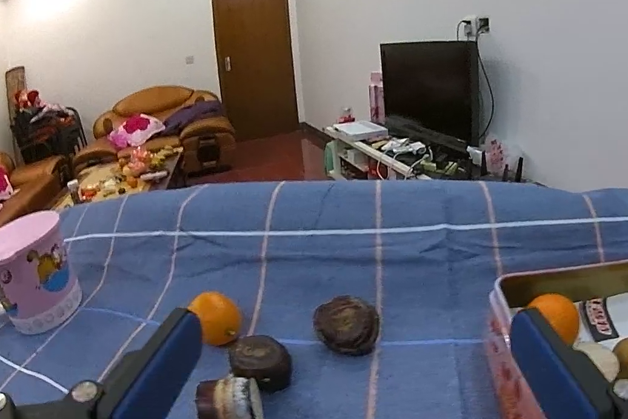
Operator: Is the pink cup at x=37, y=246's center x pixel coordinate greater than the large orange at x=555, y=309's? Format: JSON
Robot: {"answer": "no"}
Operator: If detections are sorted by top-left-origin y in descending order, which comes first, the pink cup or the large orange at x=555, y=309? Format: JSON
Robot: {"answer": "the large orange"}
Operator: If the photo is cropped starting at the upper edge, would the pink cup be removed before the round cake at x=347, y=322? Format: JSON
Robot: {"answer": "yes"}
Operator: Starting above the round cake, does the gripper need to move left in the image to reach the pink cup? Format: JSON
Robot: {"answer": "yes"}
